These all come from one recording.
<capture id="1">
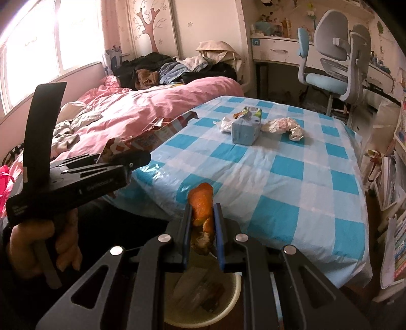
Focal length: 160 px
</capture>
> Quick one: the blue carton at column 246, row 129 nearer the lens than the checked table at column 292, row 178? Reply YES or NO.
NO
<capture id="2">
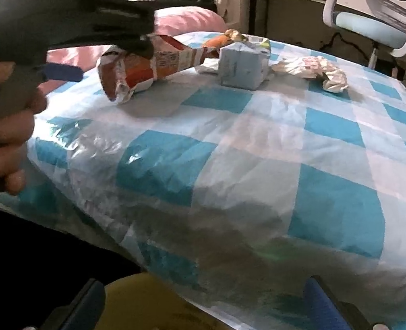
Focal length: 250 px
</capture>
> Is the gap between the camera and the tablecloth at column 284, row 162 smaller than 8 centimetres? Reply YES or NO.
NO
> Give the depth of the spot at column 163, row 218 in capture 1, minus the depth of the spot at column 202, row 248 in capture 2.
21.8 centimetres
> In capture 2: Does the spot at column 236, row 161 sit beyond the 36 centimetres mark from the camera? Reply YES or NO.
NO
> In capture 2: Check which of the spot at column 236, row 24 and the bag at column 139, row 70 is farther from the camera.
The spot at column 236, row 24
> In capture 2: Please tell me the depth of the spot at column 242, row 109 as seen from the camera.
21.5 centimetres
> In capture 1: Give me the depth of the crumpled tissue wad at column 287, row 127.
29.1 centimetres
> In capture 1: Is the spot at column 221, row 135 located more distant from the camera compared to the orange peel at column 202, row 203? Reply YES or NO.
YES
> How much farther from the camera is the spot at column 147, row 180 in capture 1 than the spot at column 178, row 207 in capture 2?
12.0 centimetres
